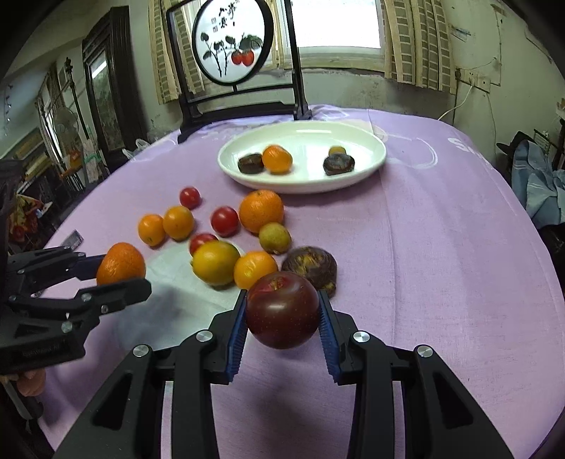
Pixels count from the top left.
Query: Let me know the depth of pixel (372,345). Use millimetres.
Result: approximately 72 mm
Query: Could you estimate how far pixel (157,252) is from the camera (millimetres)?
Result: approximately 224 mm
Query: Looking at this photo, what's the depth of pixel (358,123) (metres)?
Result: approximately 0.413 m
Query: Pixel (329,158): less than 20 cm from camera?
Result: no
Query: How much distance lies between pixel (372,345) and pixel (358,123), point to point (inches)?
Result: approximately 18.6 in
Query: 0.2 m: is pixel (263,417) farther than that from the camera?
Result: no
